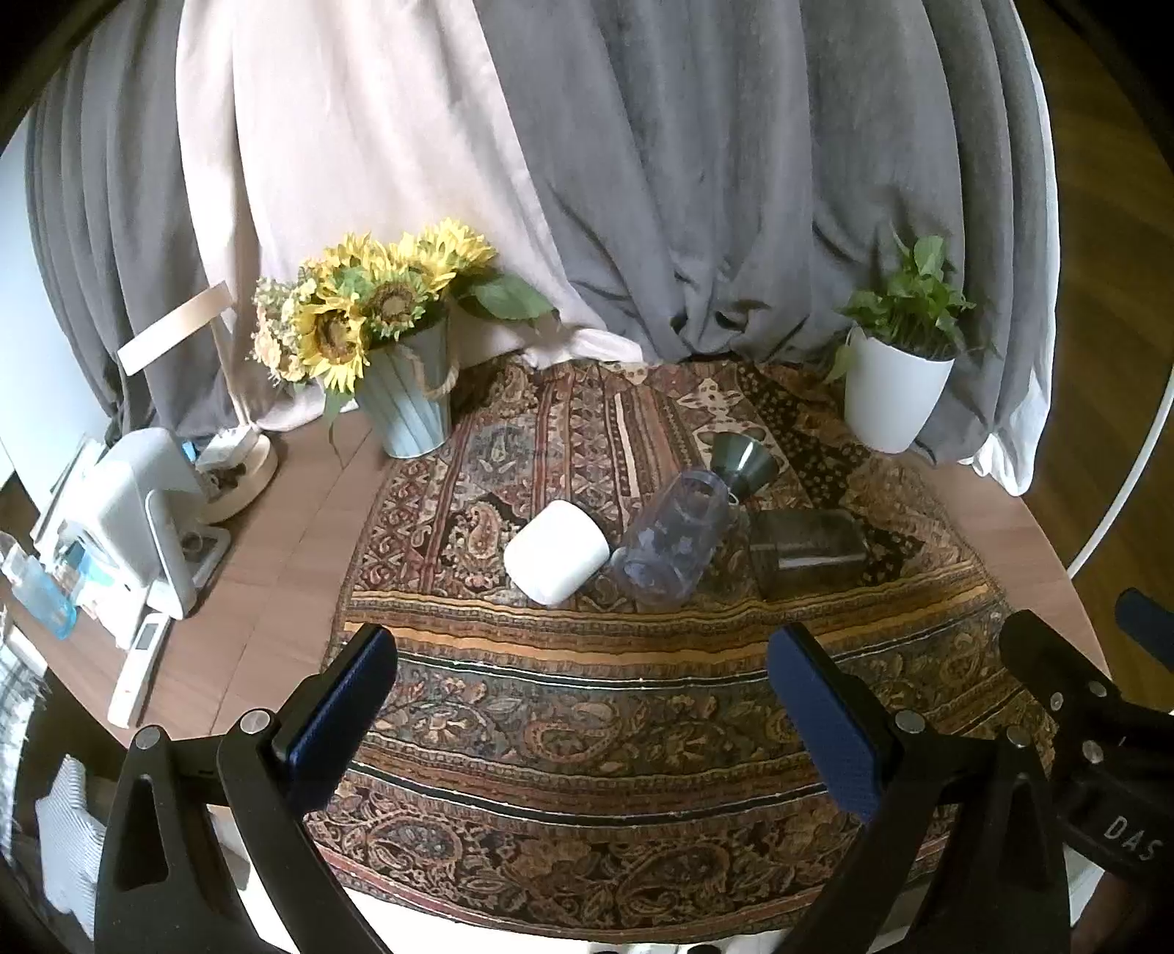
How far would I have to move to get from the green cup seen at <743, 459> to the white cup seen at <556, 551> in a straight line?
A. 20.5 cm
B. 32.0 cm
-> A.
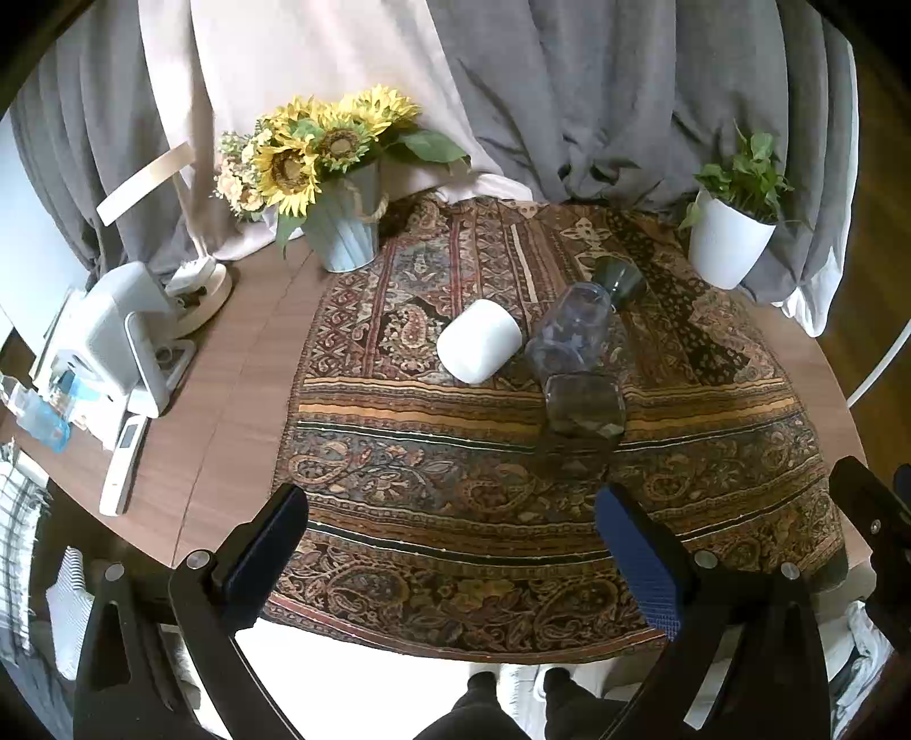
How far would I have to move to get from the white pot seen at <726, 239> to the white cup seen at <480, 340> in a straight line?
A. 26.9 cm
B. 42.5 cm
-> B.
